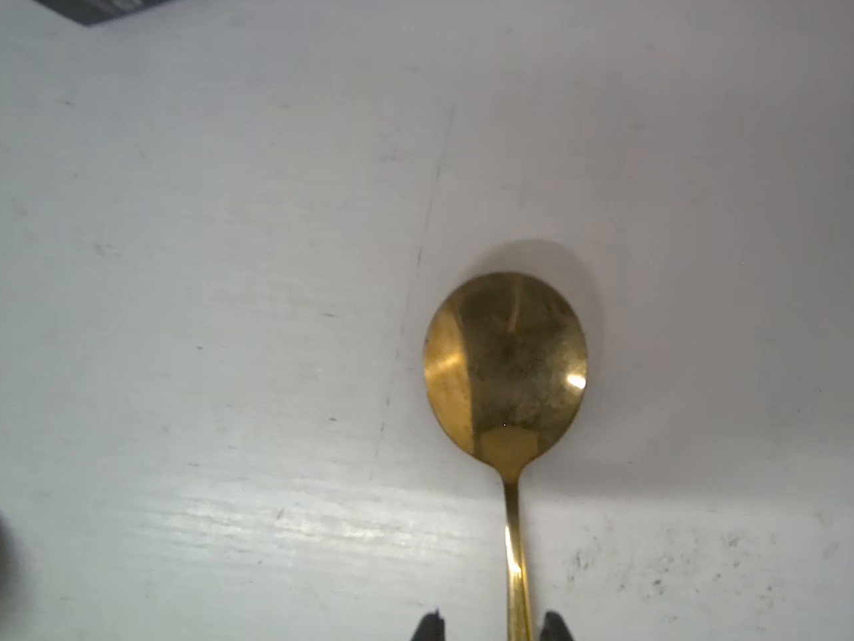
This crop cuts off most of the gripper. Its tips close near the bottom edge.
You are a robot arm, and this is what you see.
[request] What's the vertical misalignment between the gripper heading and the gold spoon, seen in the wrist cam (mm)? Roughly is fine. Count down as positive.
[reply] -46
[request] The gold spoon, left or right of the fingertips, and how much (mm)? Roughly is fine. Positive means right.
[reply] 6
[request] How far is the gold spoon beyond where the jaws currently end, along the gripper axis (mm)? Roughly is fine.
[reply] 33
